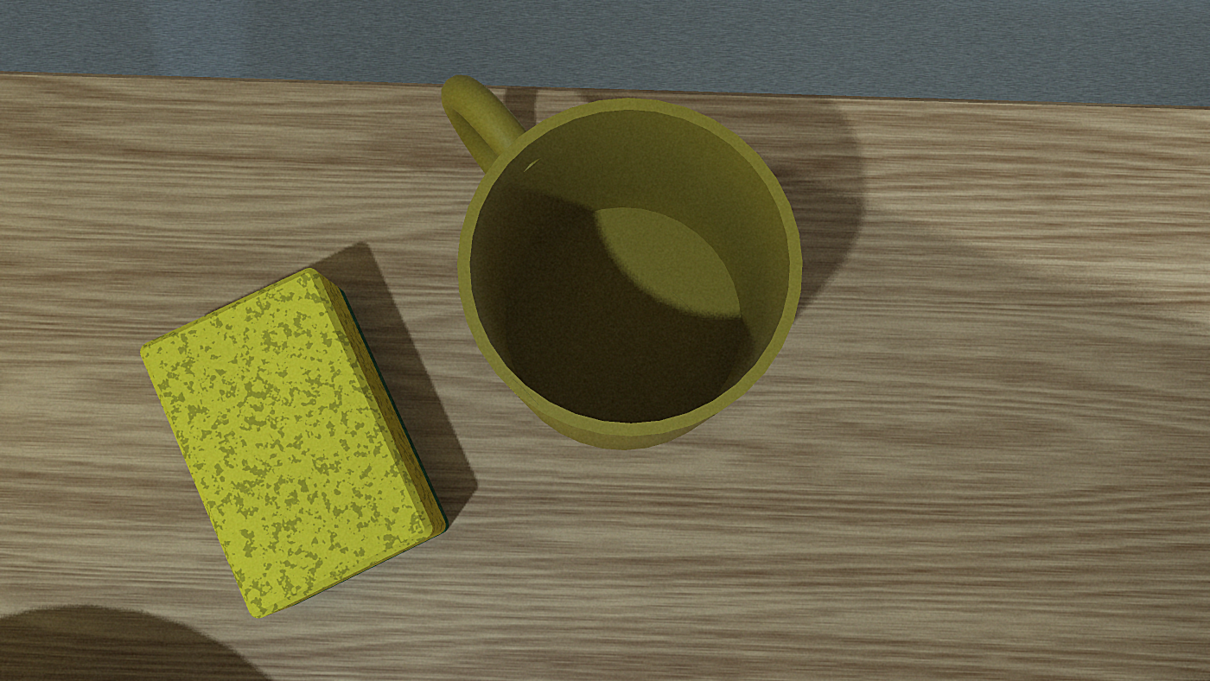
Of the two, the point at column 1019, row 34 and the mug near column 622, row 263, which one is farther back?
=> point at column 1019, row 34
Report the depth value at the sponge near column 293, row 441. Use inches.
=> 11.6
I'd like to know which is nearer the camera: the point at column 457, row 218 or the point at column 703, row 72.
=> point at column 457, row 218
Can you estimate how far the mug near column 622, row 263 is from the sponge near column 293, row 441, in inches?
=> 4.6
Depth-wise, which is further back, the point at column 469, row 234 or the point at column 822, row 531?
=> point at column 822, row 531
